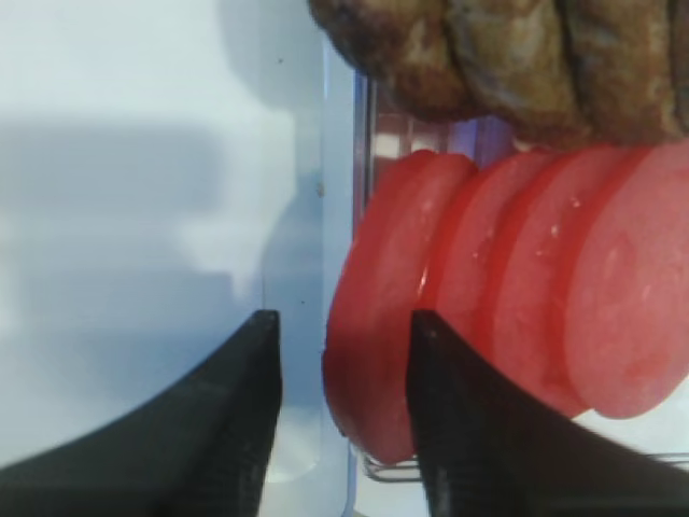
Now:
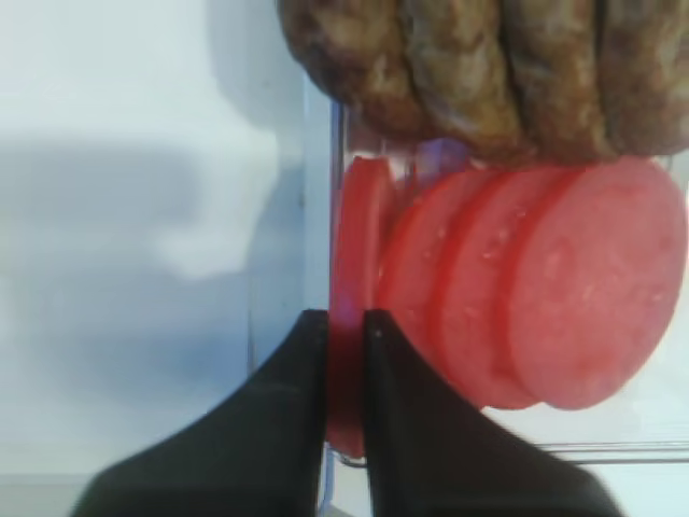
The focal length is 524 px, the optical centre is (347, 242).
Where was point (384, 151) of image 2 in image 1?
[411, 134]
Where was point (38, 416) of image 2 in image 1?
[47, 421]
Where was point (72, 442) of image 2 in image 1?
hidden
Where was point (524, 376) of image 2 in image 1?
[573, 385]
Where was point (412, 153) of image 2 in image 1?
[444, 135]
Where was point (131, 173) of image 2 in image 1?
[139, 164]
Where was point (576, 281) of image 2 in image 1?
[631, 279]
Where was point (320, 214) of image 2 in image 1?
[343, 206]
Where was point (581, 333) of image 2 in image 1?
[636, 336]
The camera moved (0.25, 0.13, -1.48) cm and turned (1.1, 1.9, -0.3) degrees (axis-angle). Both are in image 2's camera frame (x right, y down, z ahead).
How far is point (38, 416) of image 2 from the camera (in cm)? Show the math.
Match in image 1: (47, 421)
Lens distortion: small
Corrected for the turn = (47, 421) rotated by (-1.1, -1.9, 0.3) degrees = (20, 434)
Shift in x = 20 - 38 = -18 px
Pixels from centre = 20 - 347 = -327 px
Depth = (focal length * move right - pixels from centre * move ahead) / shift = (524 * 0.25 - (-327) * (-1.48)) / (-18) = (131 - 483.96) / (-18) = -352.96 / (-18) = 19.6 cm
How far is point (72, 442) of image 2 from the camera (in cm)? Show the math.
Match in image 1: hidden, so can't triangulate
Depth: about 20.1 cm
